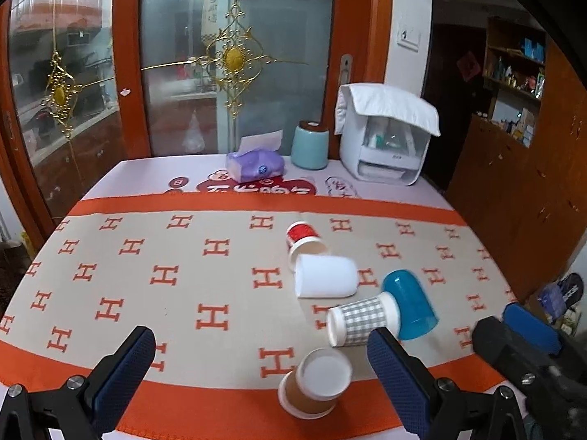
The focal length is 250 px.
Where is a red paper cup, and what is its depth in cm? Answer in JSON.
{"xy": [303, 239], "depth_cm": 38.5}
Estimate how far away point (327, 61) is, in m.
0.592
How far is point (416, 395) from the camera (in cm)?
6.3
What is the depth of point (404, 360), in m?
0.079
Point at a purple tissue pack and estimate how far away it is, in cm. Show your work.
Pixel: (253, 165)
Edges: (226, 169), (284, 161)
Span in the image = sqrt((284 - 226)^2 + (169 - 161)^2) = 59 px
True span ≈ 15.7 cm
Depth = focal length * true span / span in the image = 250 * 15.7 / 59 = 66.5 cm
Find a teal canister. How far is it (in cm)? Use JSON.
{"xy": [308, 149], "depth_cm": 67.2}
